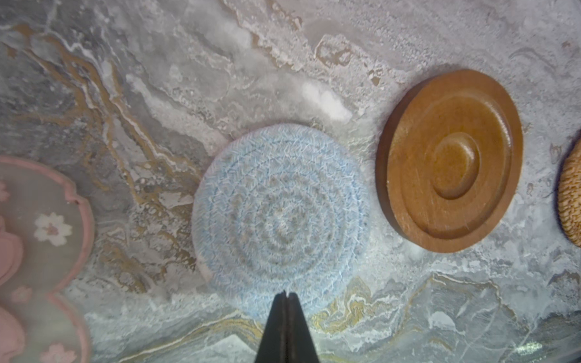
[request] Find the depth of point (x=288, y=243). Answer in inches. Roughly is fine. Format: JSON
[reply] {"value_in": 5}
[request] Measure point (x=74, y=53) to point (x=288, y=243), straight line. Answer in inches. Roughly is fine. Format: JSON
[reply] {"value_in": 5}
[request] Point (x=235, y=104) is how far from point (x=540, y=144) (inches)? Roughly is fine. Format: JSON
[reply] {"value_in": 9}
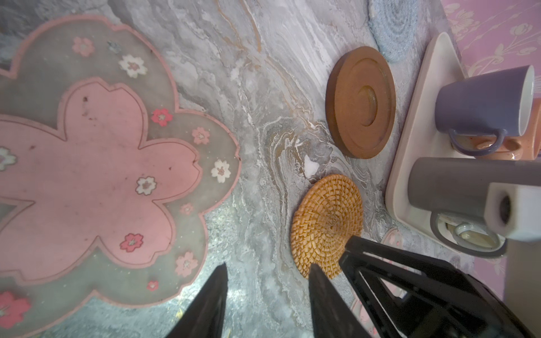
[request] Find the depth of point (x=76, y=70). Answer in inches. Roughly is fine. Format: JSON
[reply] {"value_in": 4}
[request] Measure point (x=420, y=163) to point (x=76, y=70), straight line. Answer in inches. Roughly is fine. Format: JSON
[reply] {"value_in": 15}
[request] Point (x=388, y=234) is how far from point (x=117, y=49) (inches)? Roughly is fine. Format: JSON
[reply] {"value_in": 13}
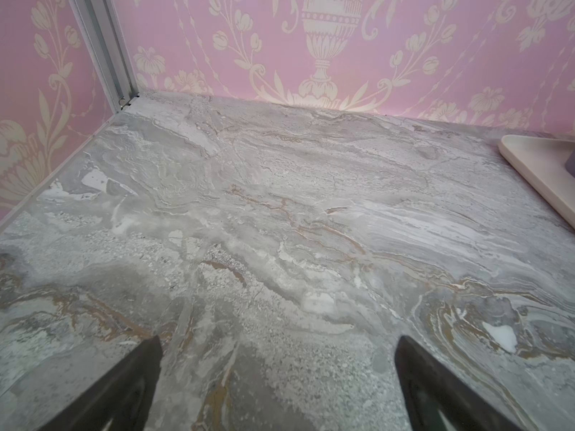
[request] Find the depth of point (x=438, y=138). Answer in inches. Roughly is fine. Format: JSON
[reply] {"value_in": 14}
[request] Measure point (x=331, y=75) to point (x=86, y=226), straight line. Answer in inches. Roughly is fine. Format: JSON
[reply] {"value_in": 15}
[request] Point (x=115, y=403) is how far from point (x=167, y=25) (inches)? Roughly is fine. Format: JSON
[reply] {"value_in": 17}
